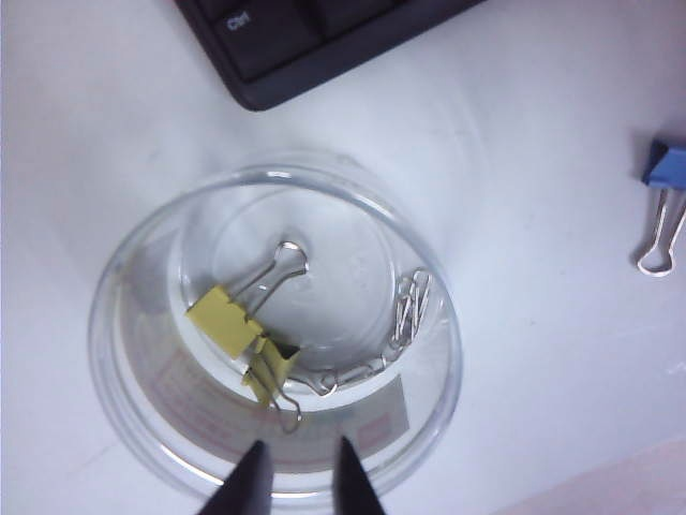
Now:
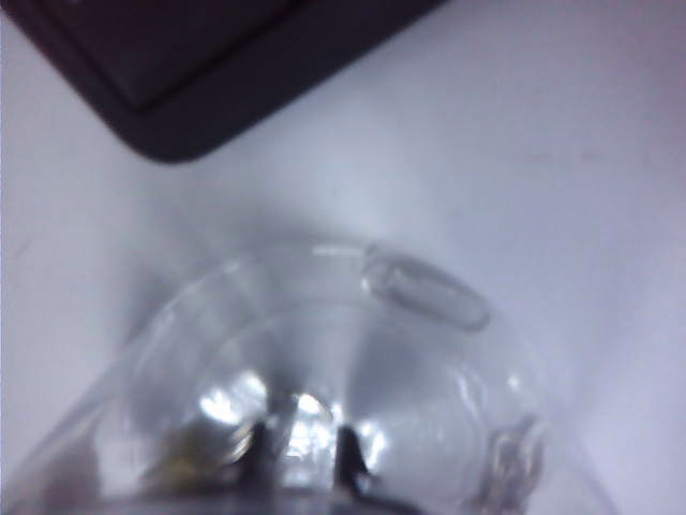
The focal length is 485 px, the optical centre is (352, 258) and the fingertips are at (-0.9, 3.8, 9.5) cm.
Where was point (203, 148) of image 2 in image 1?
[271, 104]
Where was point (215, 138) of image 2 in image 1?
[278, 100]
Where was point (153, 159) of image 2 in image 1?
[246, 108]
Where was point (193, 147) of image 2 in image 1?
[266, 104]
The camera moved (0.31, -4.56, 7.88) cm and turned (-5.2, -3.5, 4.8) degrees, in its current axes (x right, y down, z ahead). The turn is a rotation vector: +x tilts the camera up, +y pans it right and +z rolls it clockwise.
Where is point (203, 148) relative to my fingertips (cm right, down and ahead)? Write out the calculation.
Same point in image 1: (271, 104)
Lens distortion: small
Without the rotation = (271, 104) rotated by (5.2, 3.5, -4.8) degrees = (284, 62)
Disparity in y = 62 - 148 = -86 px
Pixels from centre = 62 - 258 = -196 px
Depth = (focal length * move down - pixels from centre * move ahead) / disparity = (485 * (-4.56) - (-196) * 7.88) / (-86) = (-2211.6 - (-1544.48)) / (-86) = -667.12 / (-86) = 7.8 cm
Right of the camera = (x - centre x) * depth / focal length = (203 - 352) * 7.8 / 485 = -2.4 cm
Down from the camera = (y - centre y) * depth / focal length = (148 - 258) * 7.8 / 485 = -1.8 cm
Offset = (right, down, depth) - fingertips = (-2.4, -1.8, 7.8) - (-0.9, 3.8, 9.5) = (-1.5, -5.6, -1.7) cm
Would closing now pinch that exact spot? no
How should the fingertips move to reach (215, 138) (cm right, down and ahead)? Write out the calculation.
Same point in image 1: (278, 100)
Lens distortion: small
Without the rotation = (278, 100) rotated by (5.2, 3.5, -4.8) degrees = (291, 57)
Disparity in y = 57 - 138 = -81 px
Pixels from centre = 57 - 258 = -201 px
Depth = (focal length * move down - pixels from centre * move ahead) / disparity = (485 * (-4.56) - (-201) * 7.88) / (-81) = (-2211.6 - (-1583.88)) / (-81) = -627.72 / (-81) = 7.7 cm
Right of the camera = (x - centre x) * depth / focal length = (215 - 352) * 7.7 / 485 = -2.2 cm
Down from the camera = (y - centre y) * depth / focal length = (138 - 258) * 7.7 / 485 = -1.9 cm
Offset = (right, down, depth) - fingertips = (-2.2, -1.9, 7.7) - (-0.9, 3.8, 9.5) = (-1.3, -5.7, -1.8) cm
Would closing now pinch that exact spot? no
